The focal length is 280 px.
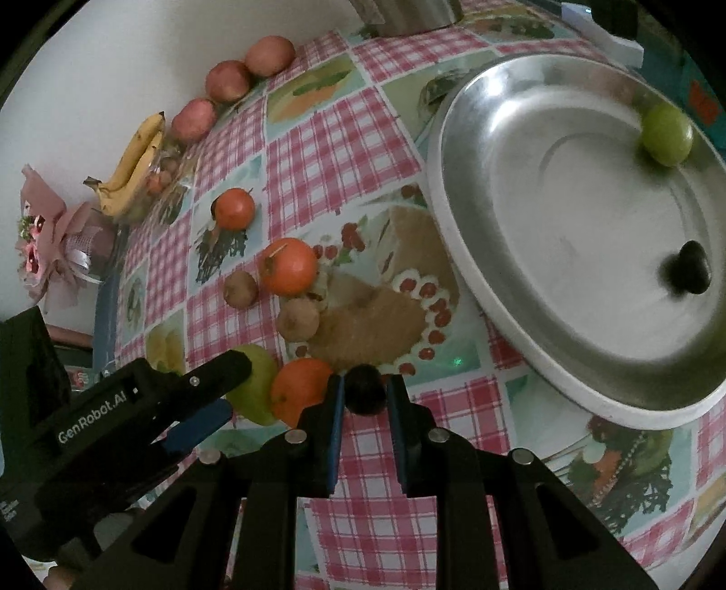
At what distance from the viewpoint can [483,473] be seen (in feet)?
0.216

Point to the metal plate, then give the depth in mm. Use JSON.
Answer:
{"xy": [567, 218], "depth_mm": 114}

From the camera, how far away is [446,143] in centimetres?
11.9

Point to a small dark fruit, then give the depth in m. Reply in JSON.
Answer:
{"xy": [363, 388], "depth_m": 0.128}

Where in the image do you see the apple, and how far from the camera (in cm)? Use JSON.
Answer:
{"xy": [257, 386], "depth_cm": 14.4}

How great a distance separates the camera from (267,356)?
0.518 feet

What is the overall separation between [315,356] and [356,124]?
179 millimetres

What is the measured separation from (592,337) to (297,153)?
0.249 m

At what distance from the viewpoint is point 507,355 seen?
0.120 m

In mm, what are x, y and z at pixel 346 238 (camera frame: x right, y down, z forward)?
(-10, -46, 170)

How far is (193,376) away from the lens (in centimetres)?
11.0

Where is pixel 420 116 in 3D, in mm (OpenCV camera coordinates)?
(43, -142, 163)

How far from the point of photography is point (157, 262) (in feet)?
0.985

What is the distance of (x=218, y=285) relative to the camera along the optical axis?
0.725 feet

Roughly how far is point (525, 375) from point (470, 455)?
6.7 cm

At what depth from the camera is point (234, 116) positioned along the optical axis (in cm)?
29.0

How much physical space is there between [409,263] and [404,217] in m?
0.030

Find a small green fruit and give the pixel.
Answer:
[667,134]

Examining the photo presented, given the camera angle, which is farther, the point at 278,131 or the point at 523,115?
the point at 278,131

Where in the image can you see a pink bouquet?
(46, 236)

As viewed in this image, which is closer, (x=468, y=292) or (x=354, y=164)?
(x=468, y=292)

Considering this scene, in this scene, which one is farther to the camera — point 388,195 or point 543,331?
point 388,195
